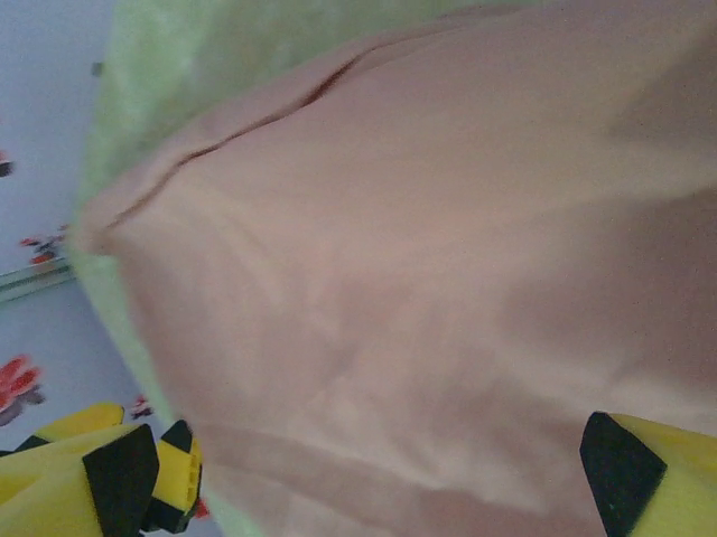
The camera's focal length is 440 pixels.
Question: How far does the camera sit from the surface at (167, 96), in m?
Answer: 0.29 meters

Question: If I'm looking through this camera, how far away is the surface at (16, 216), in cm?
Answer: 47 centimeters

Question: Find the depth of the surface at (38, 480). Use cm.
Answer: 7 centimeters

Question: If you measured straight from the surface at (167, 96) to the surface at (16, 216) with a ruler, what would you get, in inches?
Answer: 12 inches

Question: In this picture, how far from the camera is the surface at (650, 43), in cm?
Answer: 12 centimeters

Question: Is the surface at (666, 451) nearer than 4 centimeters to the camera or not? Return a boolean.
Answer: false

